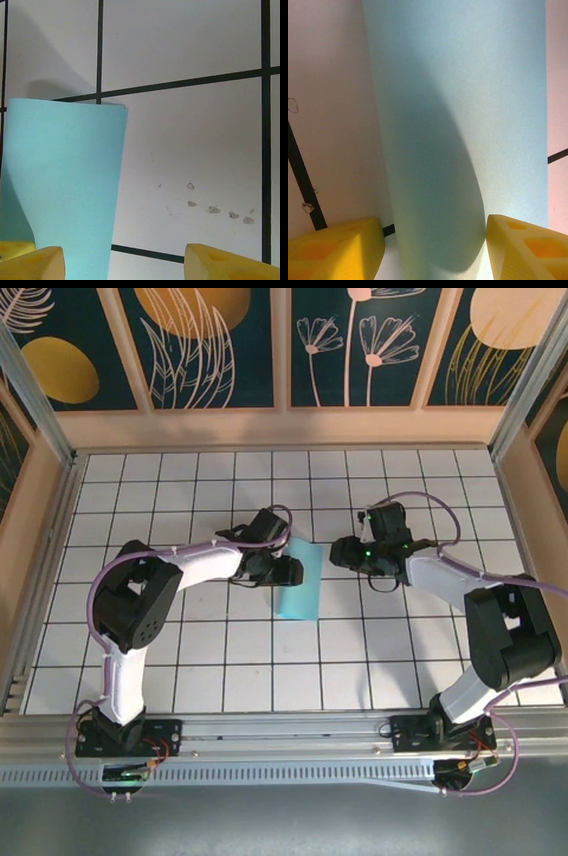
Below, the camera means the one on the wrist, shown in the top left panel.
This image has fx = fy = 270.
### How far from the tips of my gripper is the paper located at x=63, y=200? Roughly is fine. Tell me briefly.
Around 4 inches, I'd say.

